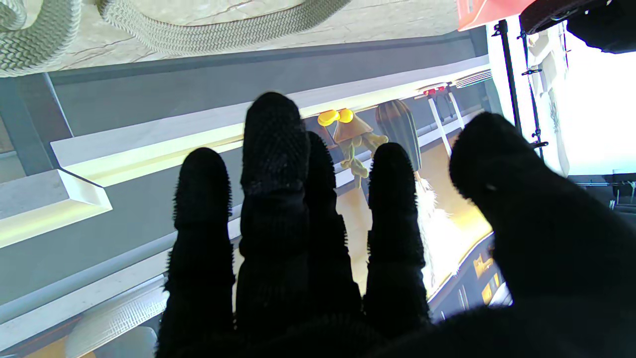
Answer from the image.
1. How far does point (627, 92) lie from the point of view of this shot? Answer in meters. Number only.
2.570
2. Please determine how far apart point (99, 304) and point (25, 239) are. Answer in meters. Number only.
0.109
3. For point (422, 54) and point (16, 278), how much farther from the camera is the first? Answer in meters. Number only.
0.497
4. Depth check: which is nearer the camera, point (25, 239) or point (483, 287)?
point (25, 239)
5. Can you tell how far point (64, 197) is from the camera? Answer in meters. Number only.
0.322
